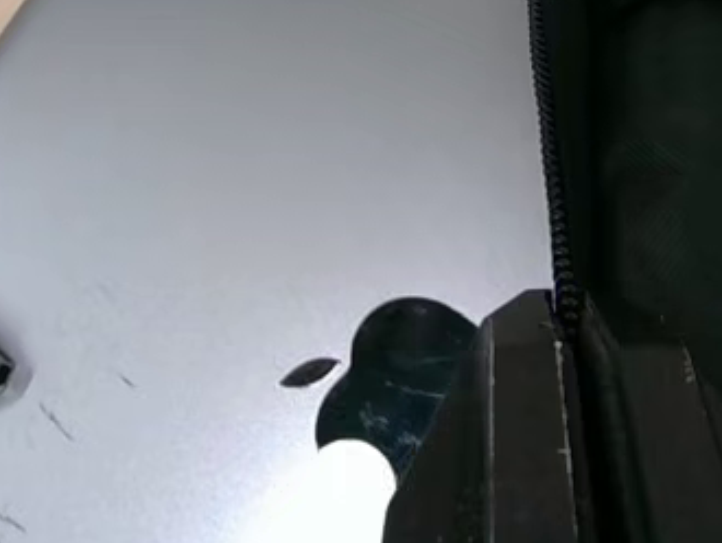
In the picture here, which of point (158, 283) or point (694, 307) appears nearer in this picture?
point (694, 307)

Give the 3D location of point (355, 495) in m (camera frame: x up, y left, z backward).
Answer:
(-0.028, 0.000, -0.111)

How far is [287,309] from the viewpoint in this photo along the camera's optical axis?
0.127 meters

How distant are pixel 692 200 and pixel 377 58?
0.203ft

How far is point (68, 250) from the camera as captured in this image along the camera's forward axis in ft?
0.490

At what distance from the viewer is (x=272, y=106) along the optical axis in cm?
14.6

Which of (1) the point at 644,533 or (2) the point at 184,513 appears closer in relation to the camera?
(1) the point at 644,533

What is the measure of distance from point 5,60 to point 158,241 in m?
0.074

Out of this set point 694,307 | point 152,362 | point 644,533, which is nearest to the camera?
point 644,533

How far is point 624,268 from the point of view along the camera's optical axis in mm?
101

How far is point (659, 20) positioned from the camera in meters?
0.119

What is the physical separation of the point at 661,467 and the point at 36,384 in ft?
0.343

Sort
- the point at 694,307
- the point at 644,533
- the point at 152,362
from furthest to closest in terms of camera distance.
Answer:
1. the point at 152,362
2. the point at 694,307
3. the point at 644,533

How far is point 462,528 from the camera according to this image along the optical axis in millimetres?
63

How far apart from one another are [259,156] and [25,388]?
5.0 cm

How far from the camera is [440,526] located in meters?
0.064

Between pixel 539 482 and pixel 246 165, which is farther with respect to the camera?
pixel 246 165

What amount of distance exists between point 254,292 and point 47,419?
3.6 centimetres

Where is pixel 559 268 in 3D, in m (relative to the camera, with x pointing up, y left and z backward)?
(0.000, -0.021, -0.091)

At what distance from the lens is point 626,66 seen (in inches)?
4.61

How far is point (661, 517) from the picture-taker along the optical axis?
0.060 metres

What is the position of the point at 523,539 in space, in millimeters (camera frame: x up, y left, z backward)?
(-19, -11, -60)
